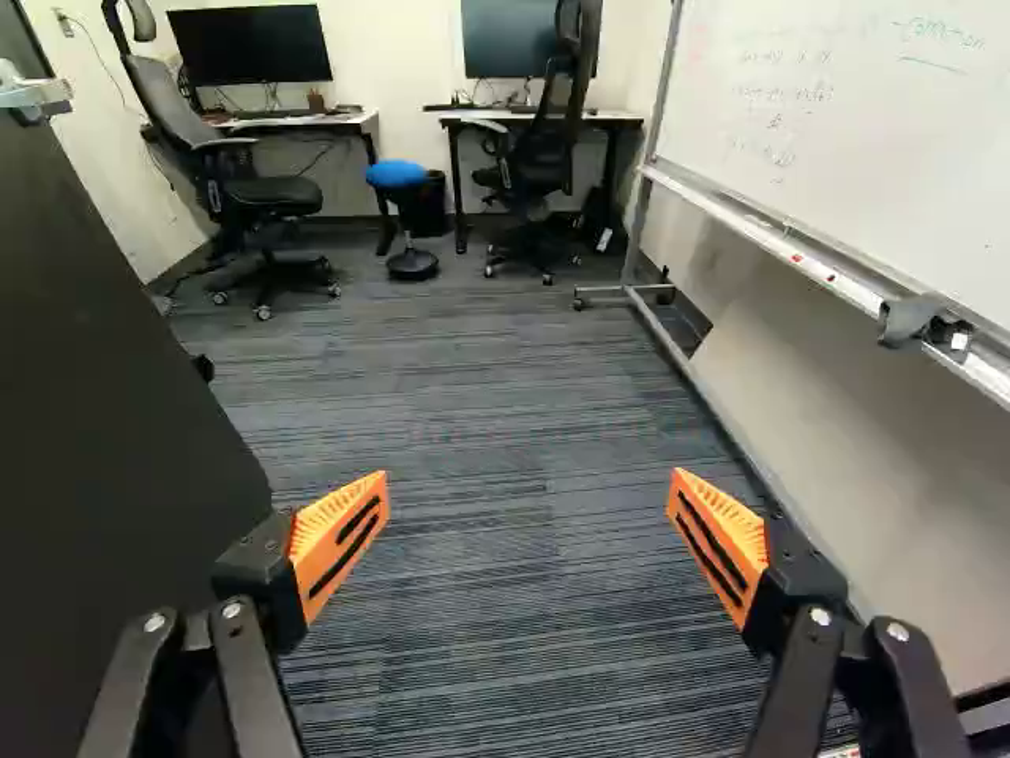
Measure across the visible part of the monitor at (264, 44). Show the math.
True size ≈ 81.4 cm
Edge pixels: (179, 48), (324, 42)
Size in pixels = √((324 − 179)² + (48 − 42)²) = 145 px
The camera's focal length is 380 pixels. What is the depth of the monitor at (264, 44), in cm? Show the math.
Depth = focal length × true size / size in pixels = 380 × 81.4 / 145 = 213.3 cm
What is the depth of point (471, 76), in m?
2.31
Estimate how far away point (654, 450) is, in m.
1.30
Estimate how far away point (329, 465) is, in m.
1.25
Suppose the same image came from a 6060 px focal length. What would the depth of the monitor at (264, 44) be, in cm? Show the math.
Depth = focal length × true size / size in pixels = 6060 × 81.4 / 145 = 3402.0 cm
